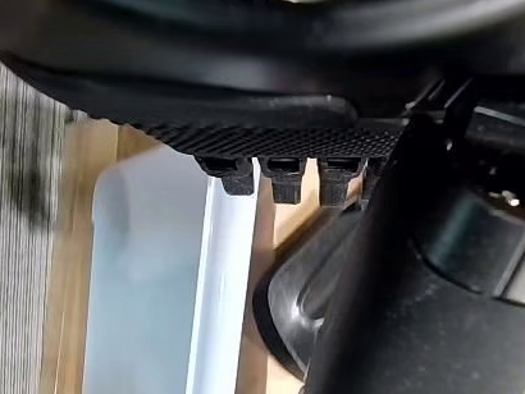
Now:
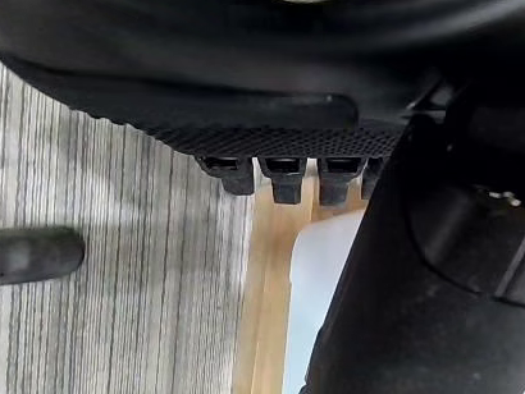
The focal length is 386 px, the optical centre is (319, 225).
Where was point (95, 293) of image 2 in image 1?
out of view
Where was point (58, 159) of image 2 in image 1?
out of view
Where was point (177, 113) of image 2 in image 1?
on the gripper
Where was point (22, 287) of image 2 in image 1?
out of view
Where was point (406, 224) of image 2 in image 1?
on the gripper
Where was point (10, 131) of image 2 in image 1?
out of view
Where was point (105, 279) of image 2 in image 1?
out of view
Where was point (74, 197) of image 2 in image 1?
out of view
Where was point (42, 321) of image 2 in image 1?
out of view
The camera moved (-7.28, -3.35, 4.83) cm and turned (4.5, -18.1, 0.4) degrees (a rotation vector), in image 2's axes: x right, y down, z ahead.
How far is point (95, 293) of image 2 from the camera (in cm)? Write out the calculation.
Same point in image 1: out of view, so can't triangulate
Estimated depth ≈ 52.1 cm
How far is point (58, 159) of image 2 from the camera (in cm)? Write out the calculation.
Same point in image 1: out of view, so can't triangulate
Estimated depth ≈ 49.5 cm
